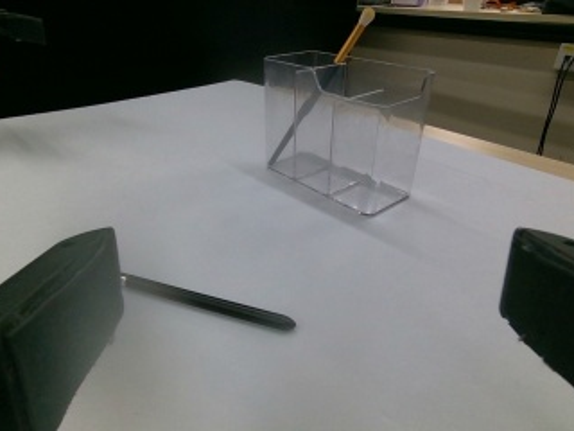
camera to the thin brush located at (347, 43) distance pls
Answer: approximately 32.8 cm
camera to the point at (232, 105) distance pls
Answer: approximately 56.8 cm
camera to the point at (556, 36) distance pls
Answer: approximately 121.0 cm
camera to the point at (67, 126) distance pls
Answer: approximately 47.9 cm
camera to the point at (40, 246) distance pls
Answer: approximately 26.2 cm
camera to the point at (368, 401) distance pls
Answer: approximately 17.0 cm
